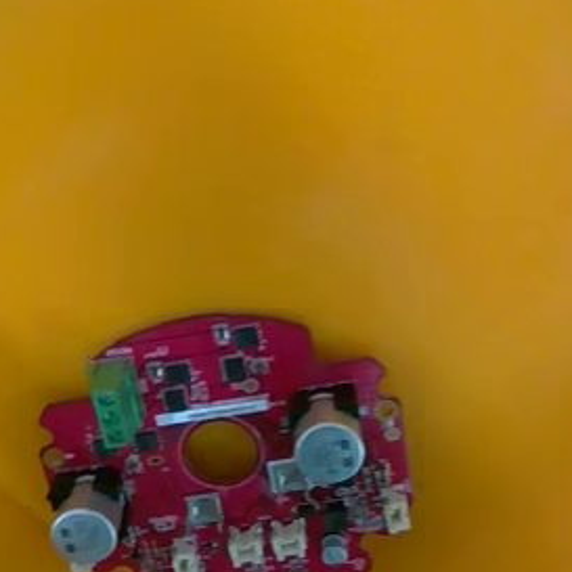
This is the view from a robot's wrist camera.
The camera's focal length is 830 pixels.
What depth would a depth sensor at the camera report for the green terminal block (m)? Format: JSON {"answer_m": 0.187}
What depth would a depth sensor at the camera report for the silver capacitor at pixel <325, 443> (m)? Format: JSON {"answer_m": 0.186}
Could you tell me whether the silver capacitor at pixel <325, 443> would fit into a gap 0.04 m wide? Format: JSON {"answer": true}
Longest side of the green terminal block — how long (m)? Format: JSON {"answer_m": 0.020}
